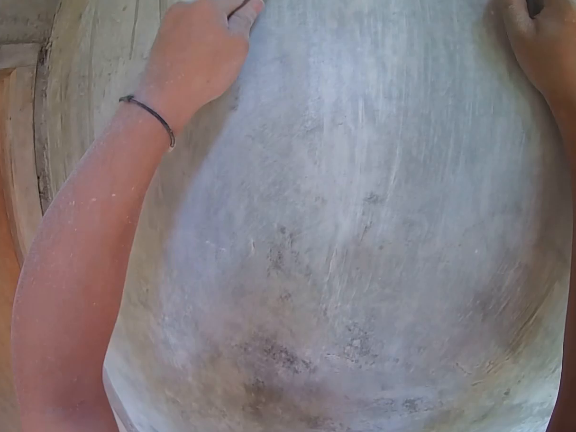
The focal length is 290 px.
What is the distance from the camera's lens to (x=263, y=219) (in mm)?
249

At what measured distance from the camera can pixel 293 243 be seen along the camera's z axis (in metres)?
0.24

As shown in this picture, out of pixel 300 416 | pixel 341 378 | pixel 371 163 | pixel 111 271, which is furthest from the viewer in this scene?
pixel 300 416

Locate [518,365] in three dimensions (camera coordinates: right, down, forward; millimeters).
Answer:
(231, 140, 191)

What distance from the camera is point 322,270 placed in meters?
0.24

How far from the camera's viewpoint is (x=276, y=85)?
21.0cm

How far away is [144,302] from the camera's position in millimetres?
346

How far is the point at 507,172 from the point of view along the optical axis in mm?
166

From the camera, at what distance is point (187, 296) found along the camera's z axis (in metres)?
0.31

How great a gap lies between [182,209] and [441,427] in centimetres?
38.3

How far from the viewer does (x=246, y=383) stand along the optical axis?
0.32 m

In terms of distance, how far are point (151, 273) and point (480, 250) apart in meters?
0.34

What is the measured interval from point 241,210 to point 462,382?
10.87 inches

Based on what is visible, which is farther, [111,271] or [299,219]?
[299,219]

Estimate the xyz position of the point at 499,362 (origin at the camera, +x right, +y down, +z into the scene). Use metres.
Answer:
(0.206, 0.135, 0.199)

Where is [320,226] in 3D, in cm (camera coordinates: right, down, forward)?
(2.6, 0.8, 23.1)

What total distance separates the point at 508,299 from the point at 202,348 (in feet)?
1.13

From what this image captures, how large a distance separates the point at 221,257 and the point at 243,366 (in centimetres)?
14.8

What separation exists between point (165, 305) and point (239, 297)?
0.397 ft

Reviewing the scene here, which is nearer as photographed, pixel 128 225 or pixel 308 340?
pixel 128 225

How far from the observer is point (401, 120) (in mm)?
186

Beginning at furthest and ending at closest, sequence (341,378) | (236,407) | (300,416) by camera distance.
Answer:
(236,407) > (300,416) > (341,378)

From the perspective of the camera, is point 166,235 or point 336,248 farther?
point 166,235
